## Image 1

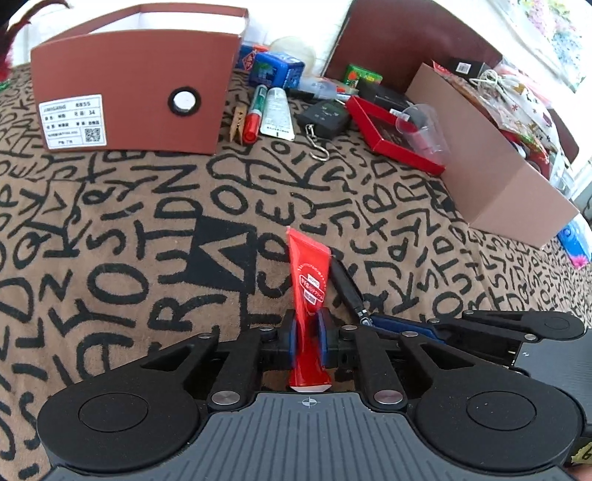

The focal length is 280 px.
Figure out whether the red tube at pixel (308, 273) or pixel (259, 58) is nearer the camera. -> red tube at pixel (308, 273)
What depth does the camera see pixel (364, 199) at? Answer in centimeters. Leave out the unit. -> 26.4
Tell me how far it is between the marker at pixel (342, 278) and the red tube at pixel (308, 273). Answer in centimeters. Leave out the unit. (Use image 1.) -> 3.5
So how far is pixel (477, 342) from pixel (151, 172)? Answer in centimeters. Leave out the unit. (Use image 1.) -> 25.8
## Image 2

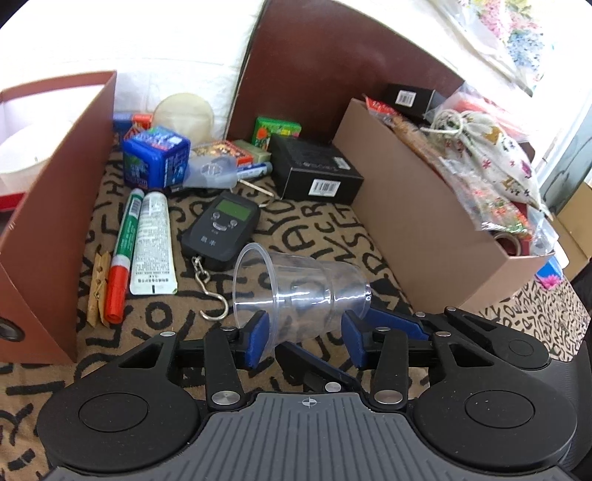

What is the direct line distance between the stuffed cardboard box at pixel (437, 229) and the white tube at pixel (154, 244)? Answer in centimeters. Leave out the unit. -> 25.3
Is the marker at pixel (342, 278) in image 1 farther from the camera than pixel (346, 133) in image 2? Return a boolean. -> false
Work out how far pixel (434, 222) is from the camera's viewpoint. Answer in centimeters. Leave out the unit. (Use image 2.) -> 24.5
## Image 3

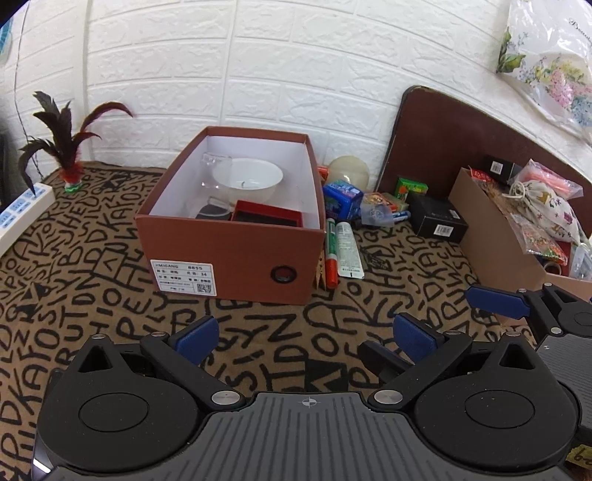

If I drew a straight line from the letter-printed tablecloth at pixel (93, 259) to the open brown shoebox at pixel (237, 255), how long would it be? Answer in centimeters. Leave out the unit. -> 22.8
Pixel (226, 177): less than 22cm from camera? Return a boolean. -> false
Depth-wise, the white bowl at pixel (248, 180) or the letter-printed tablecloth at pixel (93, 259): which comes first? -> letter-printed tablecloth
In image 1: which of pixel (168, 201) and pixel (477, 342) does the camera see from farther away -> pixel (168, 201)
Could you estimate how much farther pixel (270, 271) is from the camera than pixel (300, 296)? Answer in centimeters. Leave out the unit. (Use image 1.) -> 2.7
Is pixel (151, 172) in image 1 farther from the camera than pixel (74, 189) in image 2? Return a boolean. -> true
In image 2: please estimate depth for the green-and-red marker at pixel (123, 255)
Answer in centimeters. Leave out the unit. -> 17.8
